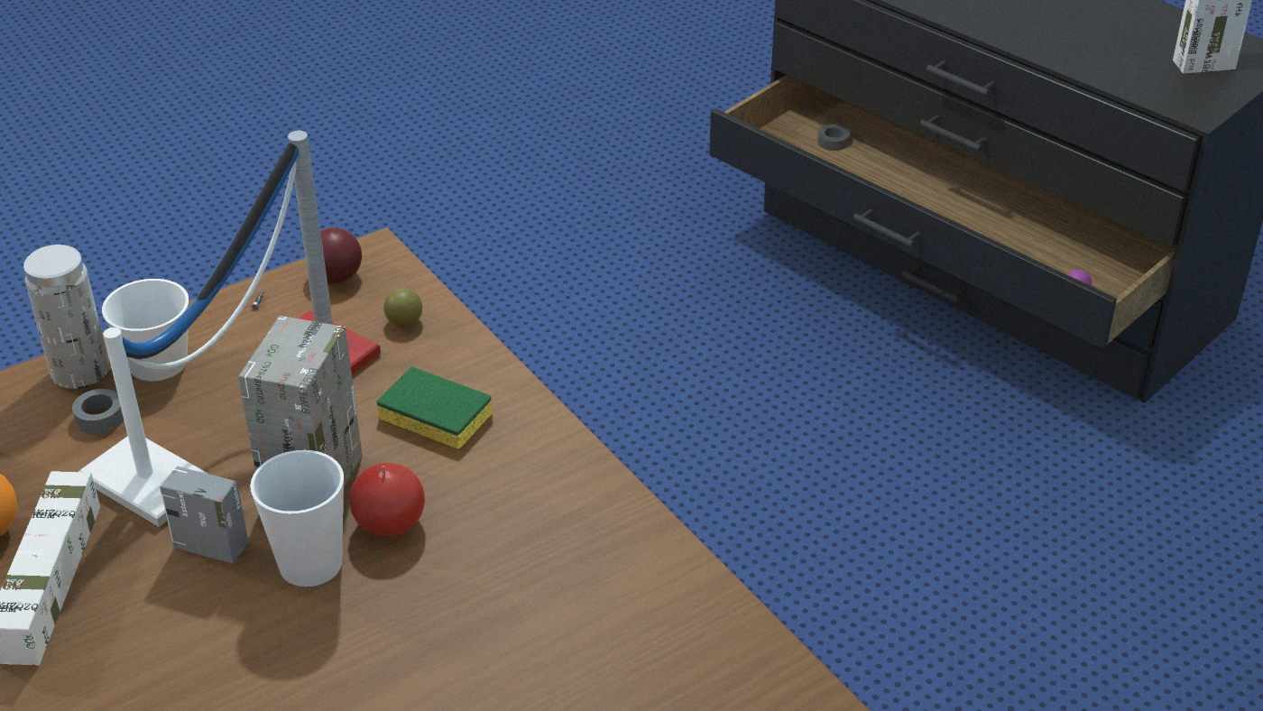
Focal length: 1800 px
Compute the depth of the surface at (742,147) in camera coordinates. Around 3.0 metres
Find the distance between the box @ (301,393) and the camera. Around 1.7 metres
Could you work out the distance between the sponge @ (434,407) and the box @ (301,393)? Around 0.2 metres
